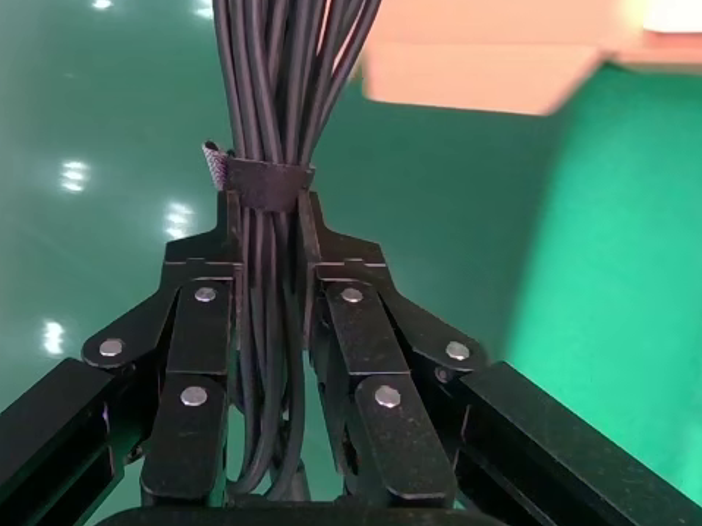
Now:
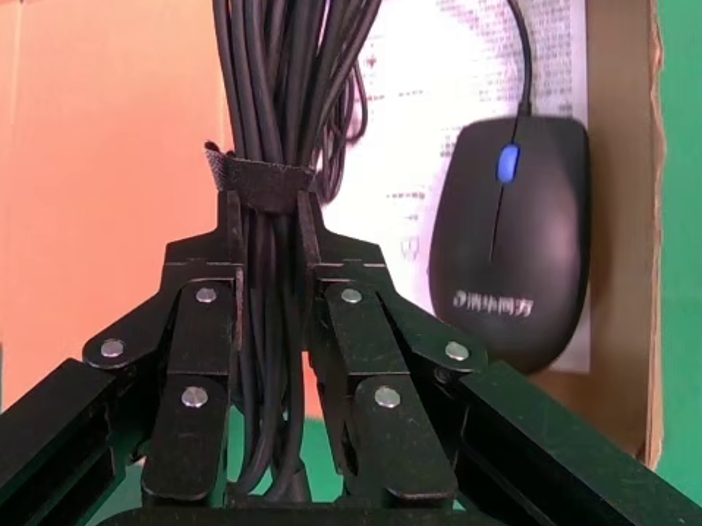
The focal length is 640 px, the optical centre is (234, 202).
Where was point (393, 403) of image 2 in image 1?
on the gripper
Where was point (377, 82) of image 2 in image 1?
out of view
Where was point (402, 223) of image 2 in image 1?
out of view
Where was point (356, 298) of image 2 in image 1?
on the gripper
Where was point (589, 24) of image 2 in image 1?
out of view
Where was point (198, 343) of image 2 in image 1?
on the gripper
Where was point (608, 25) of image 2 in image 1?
out of view
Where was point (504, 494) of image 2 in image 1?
on the gripper
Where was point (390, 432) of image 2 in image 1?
on the gripper
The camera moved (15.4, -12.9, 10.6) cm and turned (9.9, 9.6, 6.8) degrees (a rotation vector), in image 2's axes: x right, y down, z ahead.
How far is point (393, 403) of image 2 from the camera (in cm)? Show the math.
Match in image 1: it moves with the camera, so can't triangulate
Depth ≈ 9.2 cm
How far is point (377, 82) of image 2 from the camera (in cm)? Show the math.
Match in image 1: out of view, so can't triangulate
Depth ≈ 30.8 cm
